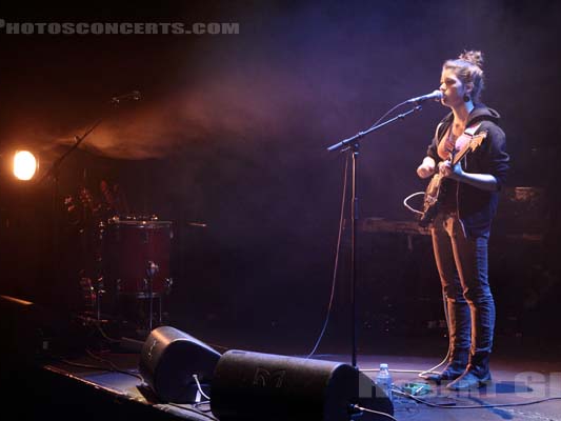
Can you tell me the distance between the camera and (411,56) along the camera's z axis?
6.98m

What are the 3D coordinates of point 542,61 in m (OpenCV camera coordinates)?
(2.72, -1.55, 6.80)

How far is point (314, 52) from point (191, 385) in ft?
14.4

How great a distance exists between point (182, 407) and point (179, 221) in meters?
5.06

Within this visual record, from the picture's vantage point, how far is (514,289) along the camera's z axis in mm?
7002

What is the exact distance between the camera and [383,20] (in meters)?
6.77

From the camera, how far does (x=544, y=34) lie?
6.56m

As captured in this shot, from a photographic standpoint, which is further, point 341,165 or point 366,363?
point 341,165

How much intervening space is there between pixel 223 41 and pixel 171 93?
880 millimetres

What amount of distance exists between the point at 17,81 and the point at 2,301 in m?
3.31

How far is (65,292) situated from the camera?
23.0ft

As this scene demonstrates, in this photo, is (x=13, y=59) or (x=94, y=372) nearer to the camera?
(x=94, y=372)

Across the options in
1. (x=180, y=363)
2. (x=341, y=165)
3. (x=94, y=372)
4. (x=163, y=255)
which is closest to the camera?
(x=180, y=363)

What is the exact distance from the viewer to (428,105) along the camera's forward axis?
24.8ft

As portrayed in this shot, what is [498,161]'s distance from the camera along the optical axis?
155 inches

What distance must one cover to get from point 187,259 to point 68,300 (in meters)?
1.88

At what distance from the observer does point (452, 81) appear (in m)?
4.05

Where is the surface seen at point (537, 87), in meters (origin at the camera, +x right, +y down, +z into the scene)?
(2.82, -1.35, 7.20)

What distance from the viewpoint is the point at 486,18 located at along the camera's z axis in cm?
646

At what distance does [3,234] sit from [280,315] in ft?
10.9

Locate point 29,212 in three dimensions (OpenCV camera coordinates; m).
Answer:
(-2.96, 0.02, 7.75)

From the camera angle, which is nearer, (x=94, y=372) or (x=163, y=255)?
(x=94, y=372)

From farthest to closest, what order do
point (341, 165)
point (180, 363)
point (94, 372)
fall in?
point (341, 165)
point (94, 372)
point (180, 363)
